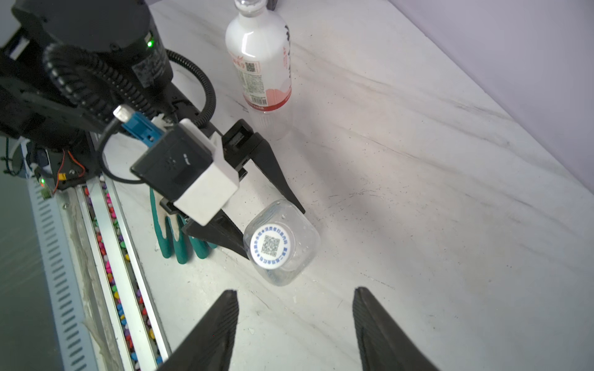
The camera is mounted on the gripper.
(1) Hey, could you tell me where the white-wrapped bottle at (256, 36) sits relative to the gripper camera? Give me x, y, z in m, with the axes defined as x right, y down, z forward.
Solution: (-0.038, -0.141, 0.218)
